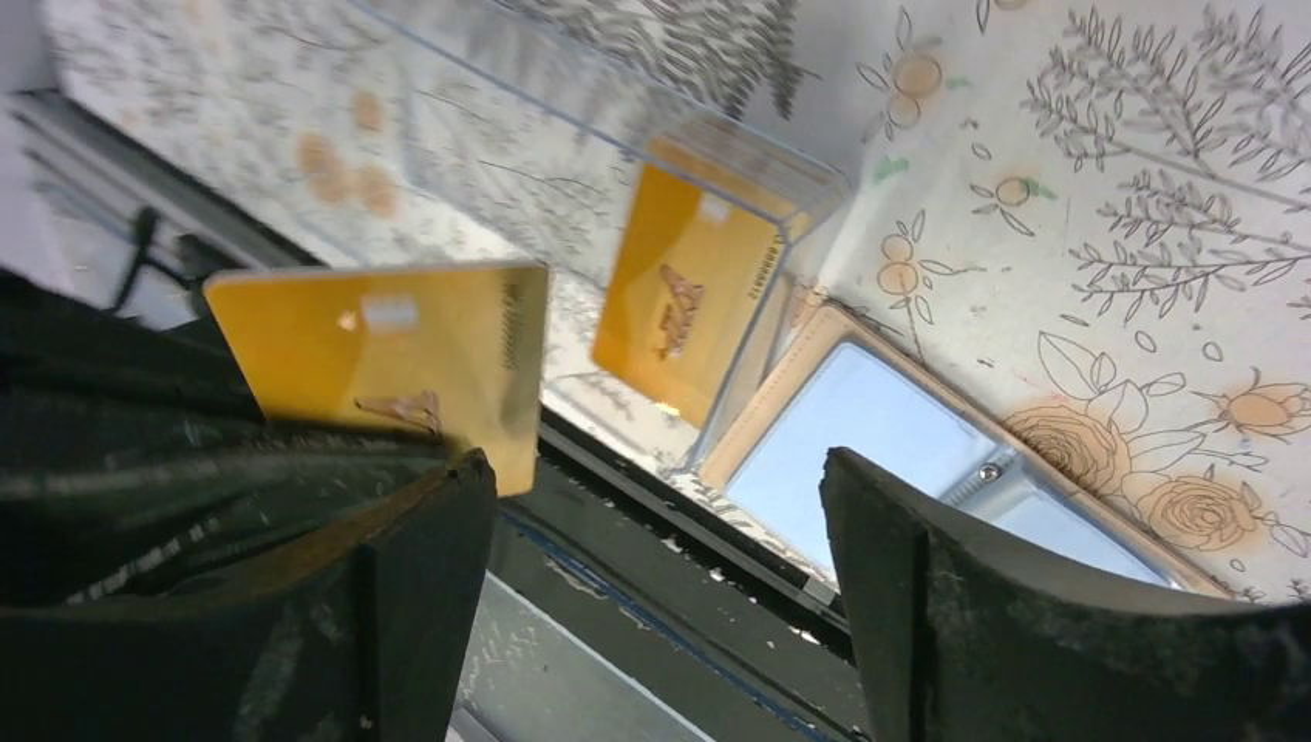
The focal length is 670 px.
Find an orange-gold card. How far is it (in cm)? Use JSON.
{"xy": [379, 347], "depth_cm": 13.0}
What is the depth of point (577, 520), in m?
0.363
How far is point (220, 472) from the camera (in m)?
0.124
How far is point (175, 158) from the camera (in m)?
0.418
